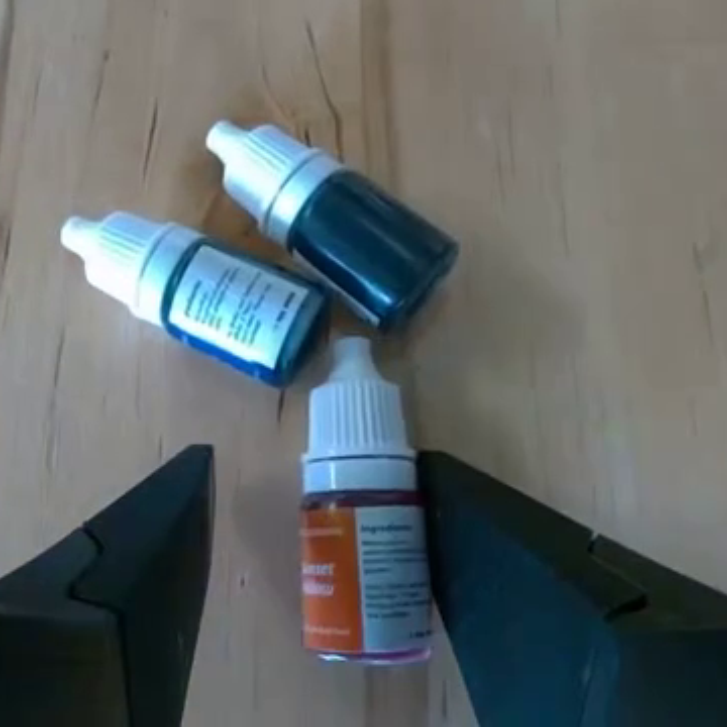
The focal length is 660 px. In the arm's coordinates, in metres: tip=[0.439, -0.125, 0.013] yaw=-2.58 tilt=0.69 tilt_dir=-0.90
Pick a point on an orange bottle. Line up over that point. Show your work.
Orange bottle: pixel (364, 550)
Where the gripper would land: (329, 482)
Error right in the picture ≈ 0.004 m
Error up in the picture ≈ -0.012 m
Picture right, in the arm's axes = (cos(yaw), sin(yaw)) = (cos(-2.58), sin(-2.58)) = (-0.846, -0.533)
Picture up, in the arm's axes = (-sin(yaw), cos(yaw)) = (0.533, -0.846)
Move = error right × picture right + error up × picture up = 0.004 × (-0.846, -0.533) + (-0.012) × (0.533, -0.846) = (-0.010, 0.008) m
New position = tip + move = (0.439, -0.125) + (-0.010, 0.008) = (0.429, -0.117) m
Distance to move = √((-0.010)² + 0.008²) = 0.013 m
Lined up to begin with (within 0.02 m)? 0.013 < 0.02, so yes
